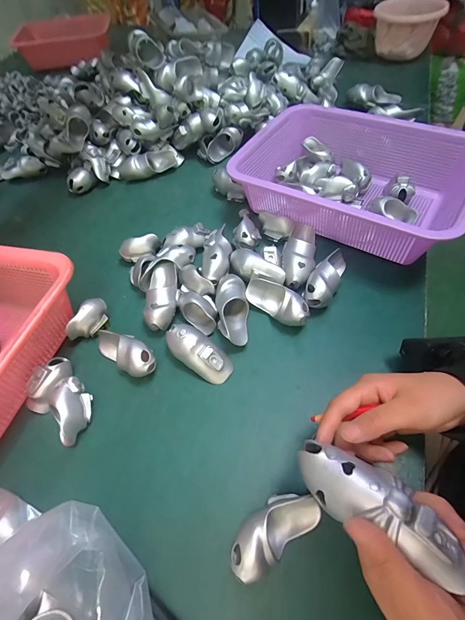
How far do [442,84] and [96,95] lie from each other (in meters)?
1.890

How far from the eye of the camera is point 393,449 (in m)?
0.246

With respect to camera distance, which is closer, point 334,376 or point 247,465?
point 247,465

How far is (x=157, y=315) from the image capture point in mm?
359

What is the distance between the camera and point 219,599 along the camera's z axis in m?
0.241

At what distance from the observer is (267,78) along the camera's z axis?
60.2cm

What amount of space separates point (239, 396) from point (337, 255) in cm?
22.0

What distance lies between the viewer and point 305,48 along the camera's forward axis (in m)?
0.808

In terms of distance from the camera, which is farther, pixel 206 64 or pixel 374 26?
pixel 374 26

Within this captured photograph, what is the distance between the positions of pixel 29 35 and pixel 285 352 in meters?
1.170

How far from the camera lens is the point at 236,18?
159.7 cm

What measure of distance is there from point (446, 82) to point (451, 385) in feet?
6.878

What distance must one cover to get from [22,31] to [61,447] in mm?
1162

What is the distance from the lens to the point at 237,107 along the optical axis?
526 mm

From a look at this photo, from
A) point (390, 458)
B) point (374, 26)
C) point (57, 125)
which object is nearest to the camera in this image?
point (390, 458)

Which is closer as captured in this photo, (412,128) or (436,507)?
(436,507)

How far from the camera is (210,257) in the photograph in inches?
15.37

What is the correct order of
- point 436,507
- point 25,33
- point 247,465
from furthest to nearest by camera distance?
point 25,33 → point 247,465 → point 436,507

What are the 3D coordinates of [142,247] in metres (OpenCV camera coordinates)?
(-0.123, -0.086, 0.427)

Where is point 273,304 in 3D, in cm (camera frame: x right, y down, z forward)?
(5.0, -0.7, 37.6)

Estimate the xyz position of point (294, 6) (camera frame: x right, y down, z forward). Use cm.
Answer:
(14.1, -69.1, 71.0)

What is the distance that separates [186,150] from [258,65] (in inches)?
8.54

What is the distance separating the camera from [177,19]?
0.829 meters
